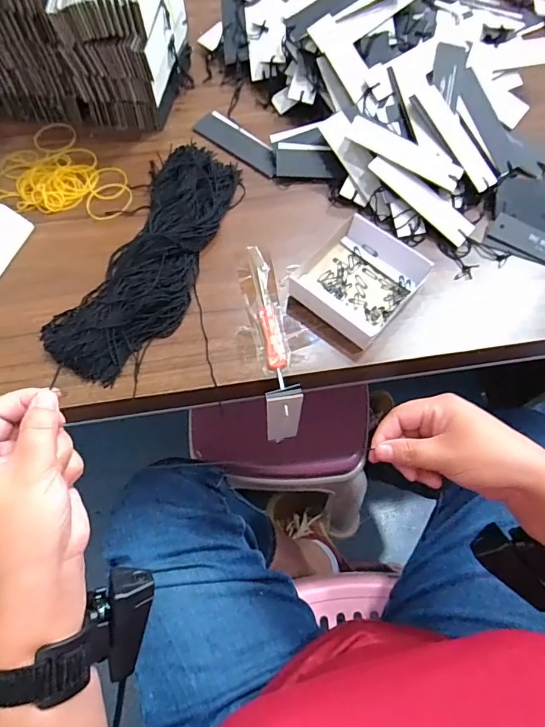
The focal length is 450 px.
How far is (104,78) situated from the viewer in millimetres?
489

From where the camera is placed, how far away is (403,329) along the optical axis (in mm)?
435

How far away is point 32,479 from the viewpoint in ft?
0.852

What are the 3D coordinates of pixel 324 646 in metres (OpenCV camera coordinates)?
(0.048, 0.263, 0.415)

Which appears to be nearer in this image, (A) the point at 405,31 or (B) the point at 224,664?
(B) the point at 224,664

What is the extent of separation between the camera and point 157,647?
46.0cm

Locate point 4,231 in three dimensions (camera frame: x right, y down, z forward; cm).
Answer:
(-27.7, -13.6, 46.4)

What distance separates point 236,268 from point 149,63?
0.230 metres

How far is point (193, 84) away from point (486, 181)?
38.1cm

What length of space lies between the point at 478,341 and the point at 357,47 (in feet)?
1.184

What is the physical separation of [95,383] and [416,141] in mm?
412

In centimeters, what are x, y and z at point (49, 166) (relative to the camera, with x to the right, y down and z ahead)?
(-25.6, -22.6, 51.3)

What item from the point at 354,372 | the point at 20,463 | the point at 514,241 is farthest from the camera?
the point at 514,241

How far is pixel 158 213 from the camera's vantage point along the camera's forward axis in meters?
0.462

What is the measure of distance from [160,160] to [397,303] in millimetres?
312

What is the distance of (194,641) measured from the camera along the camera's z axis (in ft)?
1.494

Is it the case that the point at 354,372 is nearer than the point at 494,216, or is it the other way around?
the point at 354,372

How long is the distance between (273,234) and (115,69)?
0.795 feet

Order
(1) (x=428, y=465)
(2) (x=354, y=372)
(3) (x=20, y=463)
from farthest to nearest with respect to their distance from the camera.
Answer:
(2) (x=354, y=372) → (1) (x=428, y=465) → (3) (x=20, y=463)

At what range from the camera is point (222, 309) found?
17.36 inches

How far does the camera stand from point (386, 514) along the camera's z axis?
1084mm

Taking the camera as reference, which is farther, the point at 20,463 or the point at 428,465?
the point at 428,465

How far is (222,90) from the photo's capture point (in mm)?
573
